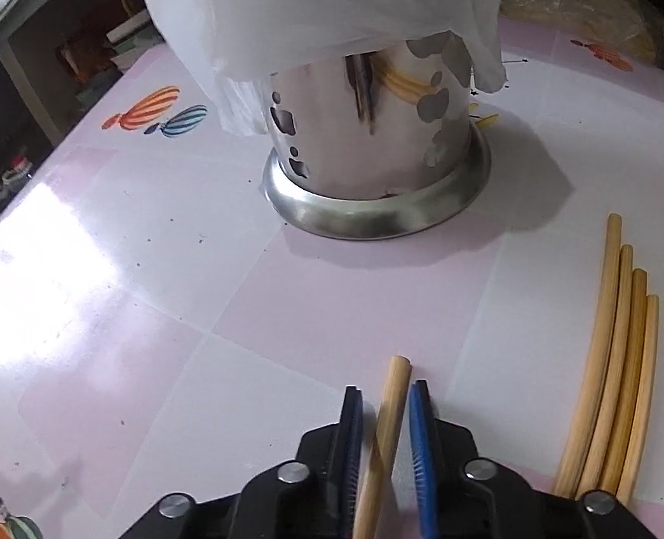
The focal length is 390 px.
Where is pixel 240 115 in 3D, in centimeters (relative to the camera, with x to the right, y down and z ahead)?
(-4.0, -6.6, 15.5)

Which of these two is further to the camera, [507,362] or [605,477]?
[507,362]

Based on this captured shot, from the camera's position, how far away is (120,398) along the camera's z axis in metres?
0.150

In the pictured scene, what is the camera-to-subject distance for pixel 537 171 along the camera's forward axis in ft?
0.577

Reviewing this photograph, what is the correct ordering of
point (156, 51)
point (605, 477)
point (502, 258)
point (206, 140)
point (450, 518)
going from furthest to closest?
point (156, 51)
point (206, 140)
point (502, 258)
point (605, 477)
point (450, 518)

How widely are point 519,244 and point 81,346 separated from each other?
0.717ft

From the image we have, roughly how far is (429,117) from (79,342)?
0.199 meters

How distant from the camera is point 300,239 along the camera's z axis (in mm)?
179

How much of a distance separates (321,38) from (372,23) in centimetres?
1.4

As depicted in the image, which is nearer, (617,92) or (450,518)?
(450,518)

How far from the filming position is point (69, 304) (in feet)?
0.632

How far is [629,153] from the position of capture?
174mm

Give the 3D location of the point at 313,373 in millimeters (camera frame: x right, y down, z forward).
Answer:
(-7, 38, 139)

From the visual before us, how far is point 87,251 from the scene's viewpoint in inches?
8.49

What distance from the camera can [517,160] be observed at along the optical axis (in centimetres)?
18.3

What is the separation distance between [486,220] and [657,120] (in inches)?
7.10

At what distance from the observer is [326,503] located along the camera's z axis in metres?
0.070

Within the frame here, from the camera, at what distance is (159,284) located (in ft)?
0.600

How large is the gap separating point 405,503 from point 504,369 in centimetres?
5.7

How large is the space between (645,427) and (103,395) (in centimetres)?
22.1

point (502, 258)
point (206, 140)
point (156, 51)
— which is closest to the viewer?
point (502, 258)

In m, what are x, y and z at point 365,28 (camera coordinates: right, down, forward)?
(0.007, -0.066, 0.092)

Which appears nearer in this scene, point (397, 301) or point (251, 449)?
point (251, 449)
